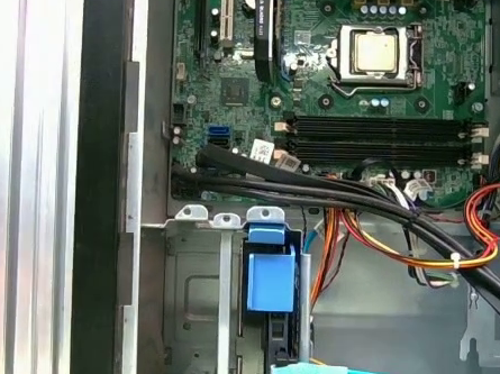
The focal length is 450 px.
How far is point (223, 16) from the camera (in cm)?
33.5
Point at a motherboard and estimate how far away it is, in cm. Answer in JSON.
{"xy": [327, 57], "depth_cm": 34.6}
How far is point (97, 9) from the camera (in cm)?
19.0
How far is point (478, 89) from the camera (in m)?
0.346
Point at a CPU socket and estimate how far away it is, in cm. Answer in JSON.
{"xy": [370, 56], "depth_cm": 34.2}
